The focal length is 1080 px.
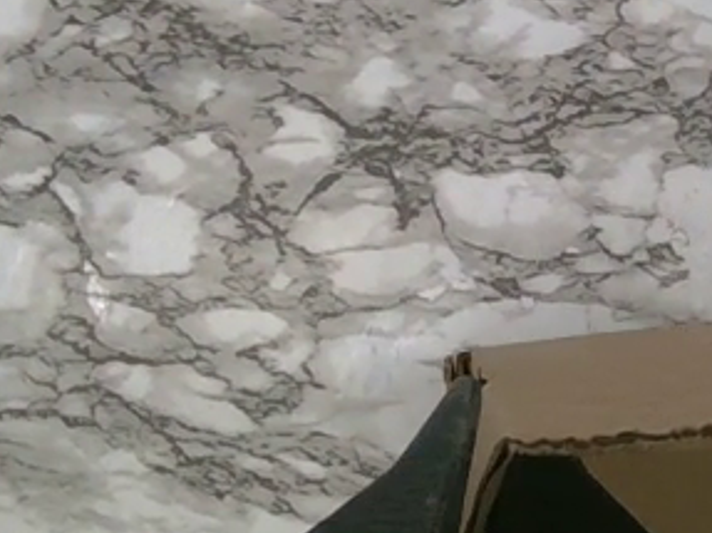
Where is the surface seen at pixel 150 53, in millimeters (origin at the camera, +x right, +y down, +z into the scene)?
(-51, -55, 291)

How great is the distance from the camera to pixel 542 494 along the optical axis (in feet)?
0.323

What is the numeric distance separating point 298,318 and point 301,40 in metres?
0.072

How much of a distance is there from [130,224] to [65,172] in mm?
21

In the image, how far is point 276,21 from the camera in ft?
0.944

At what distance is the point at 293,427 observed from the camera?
280 mm

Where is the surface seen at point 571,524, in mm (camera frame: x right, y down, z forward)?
(19, 22, 90)

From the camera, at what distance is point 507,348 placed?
271 mm

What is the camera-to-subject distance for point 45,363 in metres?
0.288

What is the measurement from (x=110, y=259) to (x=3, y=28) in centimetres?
6.6

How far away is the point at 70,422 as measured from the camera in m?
0.286

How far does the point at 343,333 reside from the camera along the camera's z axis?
280 millimetres

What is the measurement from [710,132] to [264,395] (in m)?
0.135

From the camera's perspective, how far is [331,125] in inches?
11.19

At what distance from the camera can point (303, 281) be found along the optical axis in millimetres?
282

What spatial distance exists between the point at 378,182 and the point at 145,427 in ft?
0.280

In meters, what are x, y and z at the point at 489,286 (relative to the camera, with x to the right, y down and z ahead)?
(0.035, 0.005, 0.277)

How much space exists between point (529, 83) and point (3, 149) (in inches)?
5.32
